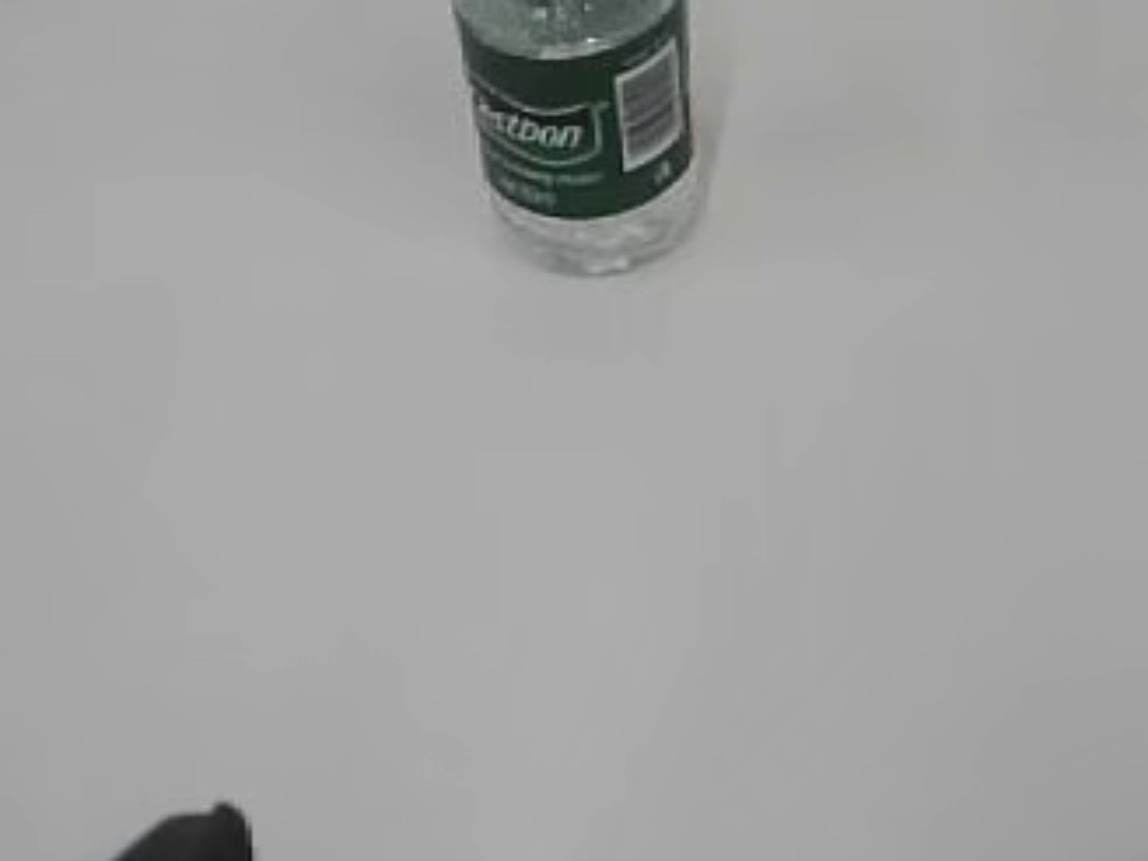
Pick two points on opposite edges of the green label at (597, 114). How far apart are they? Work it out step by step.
Real span ≈ 5.5 cm
Edge pixels: (476, 128), (688, 104)
Apparent span = √((688 − 476)² + (128 − 104)²) = 213 px
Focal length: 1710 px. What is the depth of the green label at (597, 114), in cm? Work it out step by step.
Distance = focal length × real span / apparent span = 1710 × 5.5 / 213 = 44.2 cm
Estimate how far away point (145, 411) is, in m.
0.453
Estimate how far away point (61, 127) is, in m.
0.522
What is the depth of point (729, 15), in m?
0.538
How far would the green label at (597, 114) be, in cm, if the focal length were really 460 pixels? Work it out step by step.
Distance = focal length × real span / apparent span = 460 × 5.5 / 213 = 11.9 cm
